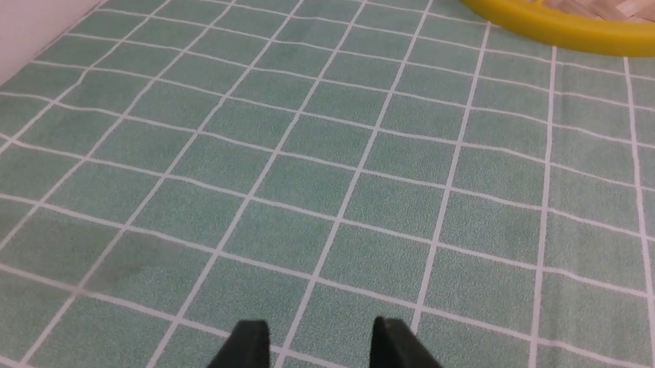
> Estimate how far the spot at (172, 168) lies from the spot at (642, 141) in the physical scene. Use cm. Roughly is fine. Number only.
27
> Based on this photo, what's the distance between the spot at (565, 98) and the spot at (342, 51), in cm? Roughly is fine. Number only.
15
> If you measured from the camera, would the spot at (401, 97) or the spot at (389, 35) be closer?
spot at (401, 97)
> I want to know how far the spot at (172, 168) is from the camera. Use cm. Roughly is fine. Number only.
32
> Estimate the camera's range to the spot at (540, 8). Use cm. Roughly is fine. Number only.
44
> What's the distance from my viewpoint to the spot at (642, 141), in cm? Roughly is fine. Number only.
36
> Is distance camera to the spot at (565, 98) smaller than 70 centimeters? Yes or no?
Yes
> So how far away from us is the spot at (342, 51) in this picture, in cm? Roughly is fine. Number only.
42
